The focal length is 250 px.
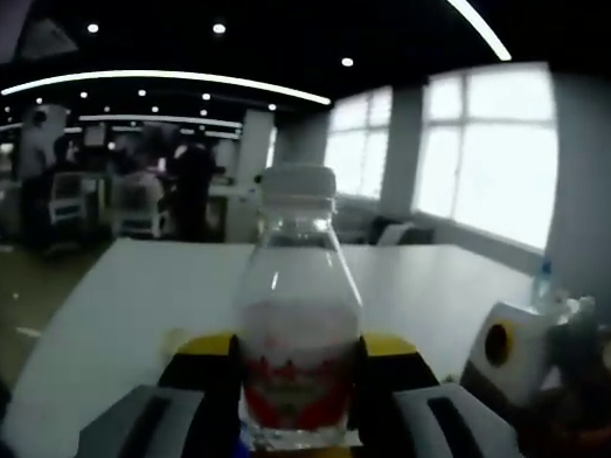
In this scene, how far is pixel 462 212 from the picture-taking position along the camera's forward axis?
2.23 m

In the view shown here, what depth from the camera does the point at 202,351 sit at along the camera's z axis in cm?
8.7

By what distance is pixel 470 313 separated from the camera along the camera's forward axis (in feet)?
2.34

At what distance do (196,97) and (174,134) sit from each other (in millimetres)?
2573

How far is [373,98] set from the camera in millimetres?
3472

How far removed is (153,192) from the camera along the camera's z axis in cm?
209.5

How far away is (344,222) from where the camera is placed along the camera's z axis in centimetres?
264.0

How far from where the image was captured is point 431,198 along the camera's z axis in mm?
2599

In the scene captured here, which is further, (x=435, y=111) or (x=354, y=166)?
(x=354, y=166)

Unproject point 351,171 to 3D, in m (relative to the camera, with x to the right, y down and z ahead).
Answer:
(0.764, -0.961, 4.021)

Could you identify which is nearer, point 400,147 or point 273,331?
point 273,331

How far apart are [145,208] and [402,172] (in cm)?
301.1

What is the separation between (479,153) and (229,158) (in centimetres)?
503.1

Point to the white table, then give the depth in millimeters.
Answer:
(145, 292), 572 millimeters

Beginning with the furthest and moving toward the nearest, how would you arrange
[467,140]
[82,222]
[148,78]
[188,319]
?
[148,78] → [82,222] → [467,140] → [188,319]

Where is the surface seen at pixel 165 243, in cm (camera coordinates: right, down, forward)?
(-61.6, 6.6, 96.9)

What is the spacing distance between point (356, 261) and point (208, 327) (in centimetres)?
80.7

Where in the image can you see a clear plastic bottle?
(299, 339)

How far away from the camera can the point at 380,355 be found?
0.269 feet
